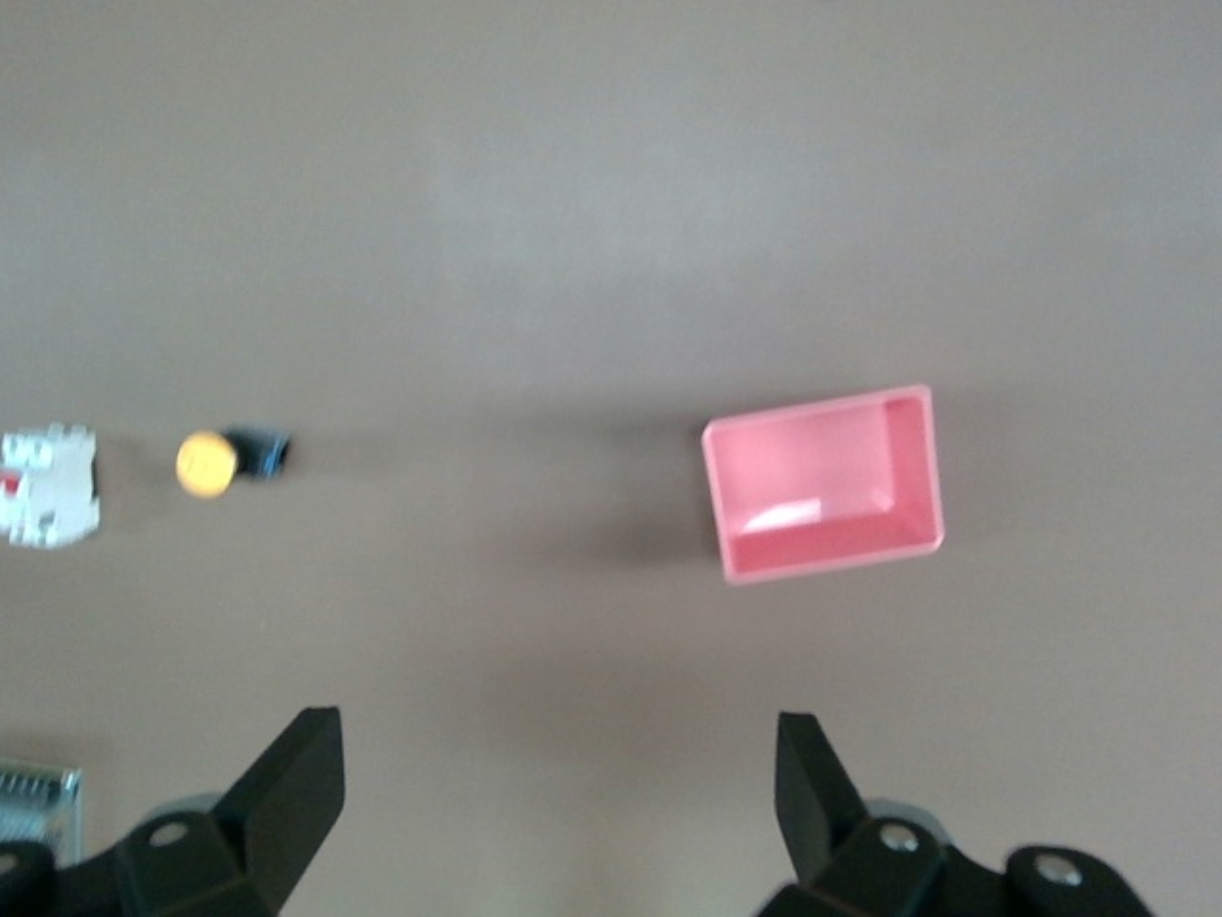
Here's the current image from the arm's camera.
[request] Would panning the wrist camera slightly right bring the pink plastic bin located at (825, 486) nearer the image centre?
[reply] Yes
[request] Would the yellow button located at (205, 467) fit inside a box that only just holds the pink plastic bin located at (825, 486)?
[reply] Yes
[request] If something struck the pink plastic bin located at (825, 486) on its right as seen in the photo, would the pink plastic bin located at (825, 486) move toward the middle or the edge of the frame?
[reply] The middle
[request] Which way must the camera pan, right or left, for the yellow button located at (205, 467) to arrive at the middle of the frame?
[reply] Left
[request] Which would take more copies to span the length of a table: the yellow button located at (205, 467) or the pink plastic bin located at (825, 486)?
[reply] The yellow button
